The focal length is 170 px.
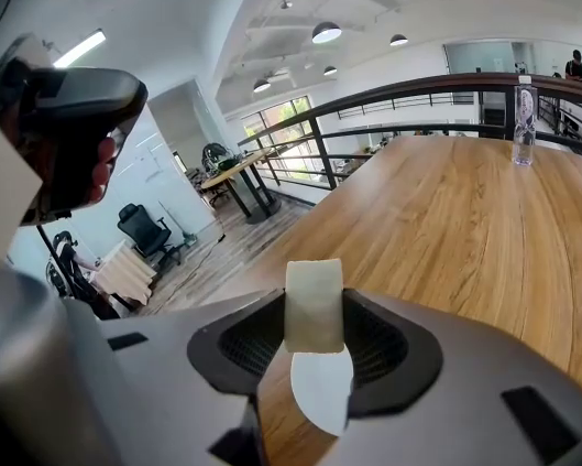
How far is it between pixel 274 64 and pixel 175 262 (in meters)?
4.97

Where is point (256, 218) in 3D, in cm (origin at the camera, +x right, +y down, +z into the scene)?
(-42.0, -17.1, 203.3)

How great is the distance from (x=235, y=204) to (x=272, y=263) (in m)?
2.61

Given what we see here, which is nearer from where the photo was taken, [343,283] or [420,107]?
[343,283]

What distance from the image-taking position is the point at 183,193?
2.23 metres

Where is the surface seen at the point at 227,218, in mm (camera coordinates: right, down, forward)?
(-952, -199, 2435)

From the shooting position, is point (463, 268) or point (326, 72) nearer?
point (463, 268)

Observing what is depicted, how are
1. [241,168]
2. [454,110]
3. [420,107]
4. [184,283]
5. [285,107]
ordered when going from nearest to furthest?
[241,168]
[184,283]
[454,110]
[420,107]
[285,107]

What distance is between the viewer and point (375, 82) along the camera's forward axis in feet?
11.38

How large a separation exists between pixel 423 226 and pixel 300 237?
242 millimetres

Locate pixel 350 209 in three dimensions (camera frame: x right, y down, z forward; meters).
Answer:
(0.133, -0.051, 0.354)

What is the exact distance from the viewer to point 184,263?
1.98 metres

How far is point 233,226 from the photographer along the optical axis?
2.15 metres

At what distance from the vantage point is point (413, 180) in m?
0.32

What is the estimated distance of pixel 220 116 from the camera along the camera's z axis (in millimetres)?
2060

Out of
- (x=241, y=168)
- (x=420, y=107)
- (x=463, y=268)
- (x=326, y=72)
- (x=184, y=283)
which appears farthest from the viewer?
(x=326, y=72)

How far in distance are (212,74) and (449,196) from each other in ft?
8.96

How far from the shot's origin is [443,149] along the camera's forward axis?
1.132 feet

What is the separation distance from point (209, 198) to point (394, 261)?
11.511 ft

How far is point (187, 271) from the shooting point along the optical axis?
1.82m

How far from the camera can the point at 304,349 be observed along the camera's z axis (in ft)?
0.31

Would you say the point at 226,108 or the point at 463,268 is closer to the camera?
the point at 463,268

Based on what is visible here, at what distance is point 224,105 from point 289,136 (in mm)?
2369
